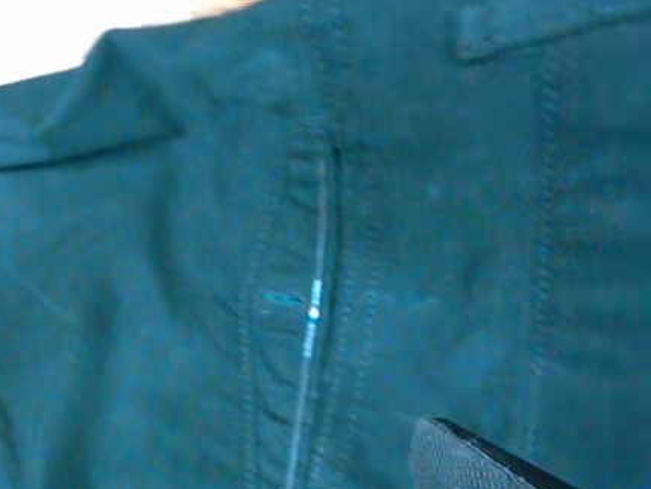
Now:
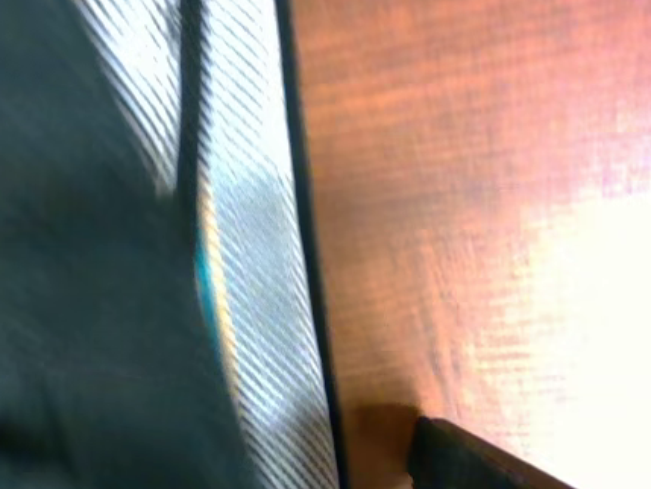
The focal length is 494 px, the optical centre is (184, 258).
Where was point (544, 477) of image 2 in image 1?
on the gripper
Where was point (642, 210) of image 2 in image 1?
out of view
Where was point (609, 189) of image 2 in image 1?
out of view
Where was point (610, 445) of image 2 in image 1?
out of view
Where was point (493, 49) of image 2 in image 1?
out of view
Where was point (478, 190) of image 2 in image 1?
out of view
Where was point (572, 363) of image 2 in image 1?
out of view
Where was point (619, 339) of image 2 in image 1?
out of view
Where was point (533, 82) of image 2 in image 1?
out of view
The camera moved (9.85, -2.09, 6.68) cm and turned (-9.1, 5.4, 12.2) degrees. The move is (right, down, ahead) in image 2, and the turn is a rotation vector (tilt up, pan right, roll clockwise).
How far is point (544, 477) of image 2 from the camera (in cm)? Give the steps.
In image 1: it moves with the camera, so can't triangulate
Estimated depth ≈ 6.8 cm
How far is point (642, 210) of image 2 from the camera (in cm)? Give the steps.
In image 1: out of view, so can't triangulate
Estimated depth ≈ 8.6 cm
